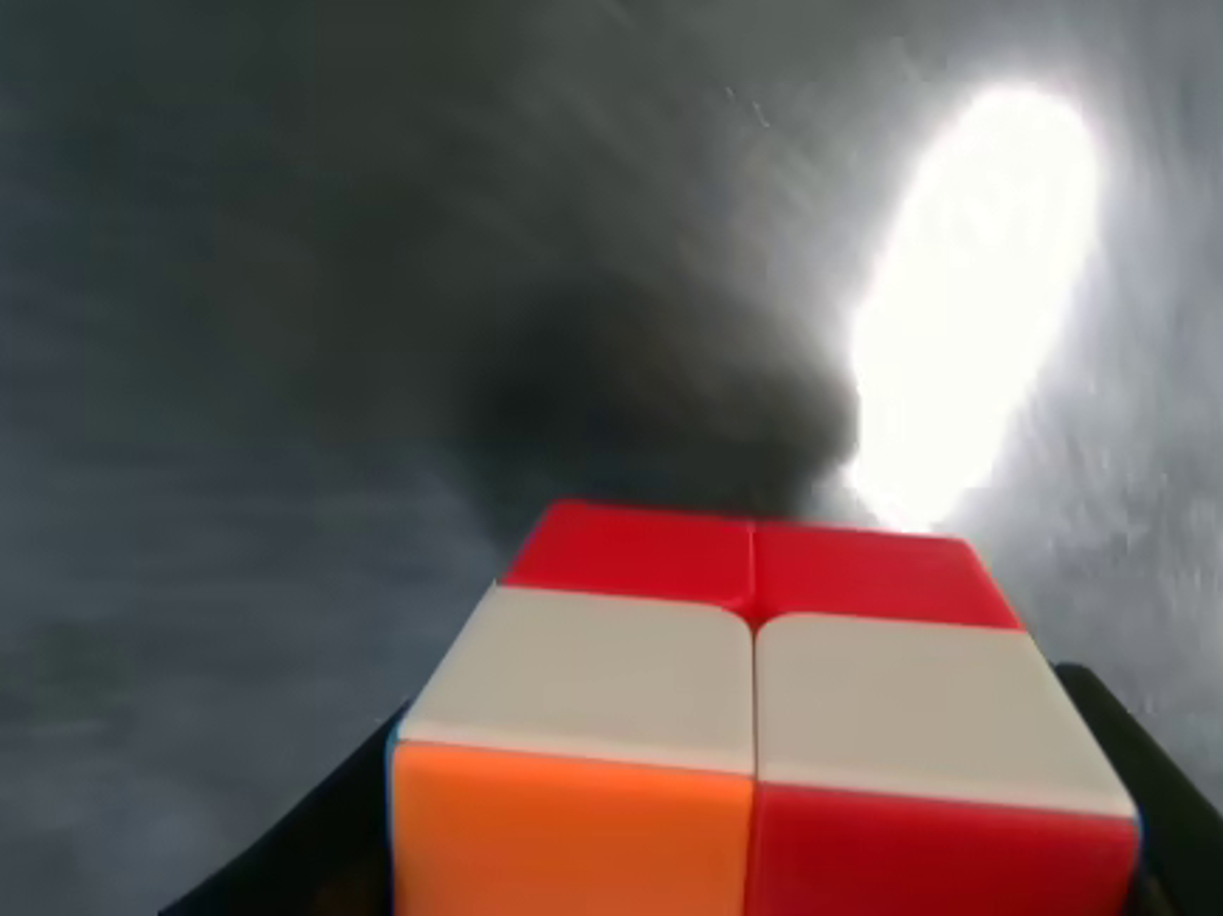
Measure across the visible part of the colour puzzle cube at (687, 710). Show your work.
Physical size ~ 5.2 cm
Opposite edges: (412, 710), (1072, 710)
Apparent size = 1072 - 412 = 660 px
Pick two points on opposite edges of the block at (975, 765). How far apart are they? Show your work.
Physical size ~ 2.6 cm
Opposite edges: (759, 765), (1108, 765)
Apparent size = 1108 - 759 = 349 px
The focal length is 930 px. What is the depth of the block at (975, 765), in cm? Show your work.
Depth = focal length * physical size / apparent size = 930 * 2.6 / 349 = 6.9 cm
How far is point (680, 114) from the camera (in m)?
0.130
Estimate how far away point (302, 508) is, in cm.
14.6
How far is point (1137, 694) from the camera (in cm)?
15.6
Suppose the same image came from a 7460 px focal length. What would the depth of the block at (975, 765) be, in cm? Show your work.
Depth = focal length * physical size / apparent size = 7460 * 2.6 / 349 = 55.6 cm
